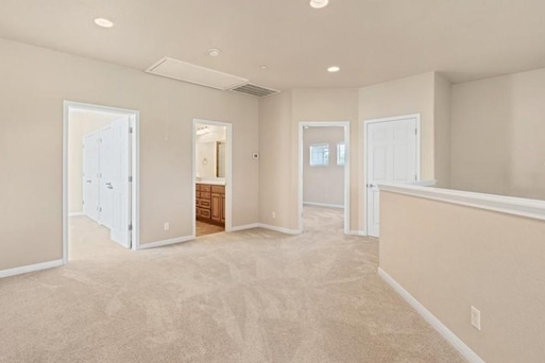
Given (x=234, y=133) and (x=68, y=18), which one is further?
(x=234, y=133)

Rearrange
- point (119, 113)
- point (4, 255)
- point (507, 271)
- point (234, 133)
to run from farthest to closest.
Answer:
point (234, 133), point (119, 113), point (4, 255), point (507, 271)

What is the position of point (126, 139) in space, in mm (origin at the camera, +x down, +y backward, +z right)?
(-614, -4166, -2134)

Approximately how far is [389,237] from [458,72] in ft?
9.93

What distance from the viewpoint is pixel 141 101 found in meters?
4.18

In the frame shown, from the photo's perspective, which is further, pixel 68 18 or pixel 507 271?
pixel 68 18

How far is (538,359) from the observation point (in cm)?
139

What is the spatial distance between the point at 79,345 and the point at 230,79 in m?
3.85

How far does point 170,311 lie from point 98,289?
38.6 inches

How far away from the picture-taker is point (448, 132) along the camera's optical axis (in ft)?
16.0

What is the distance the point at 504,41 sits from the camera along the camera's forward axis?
3.35 metres

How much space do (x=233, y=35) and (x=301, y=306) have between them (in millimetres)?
2795

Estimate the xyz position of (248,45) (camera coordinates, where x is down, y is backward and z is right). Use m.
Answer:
(-1.58, -3.32, -0.29)

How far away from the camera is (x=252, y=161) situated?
18.9 feet

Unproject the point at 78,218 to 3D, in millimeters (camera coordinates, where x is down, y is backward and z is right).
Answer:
(880, -6797, -4667)

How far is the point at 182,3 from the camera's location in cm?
249

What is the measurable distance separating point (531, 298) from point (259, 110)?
5100mm

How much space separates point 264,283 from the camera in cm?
300

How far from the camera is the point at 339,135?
345 inches

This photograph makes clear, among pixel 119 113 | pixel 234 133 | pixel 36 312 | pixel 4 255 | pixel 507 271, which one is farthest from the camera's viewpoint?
pixel 234 133

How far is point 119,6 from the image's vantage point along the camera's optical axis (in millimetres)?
2532

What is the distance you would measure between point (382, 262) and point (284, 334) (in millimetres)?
1581

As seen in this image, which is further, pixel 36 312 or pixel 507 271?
pixel 36 312
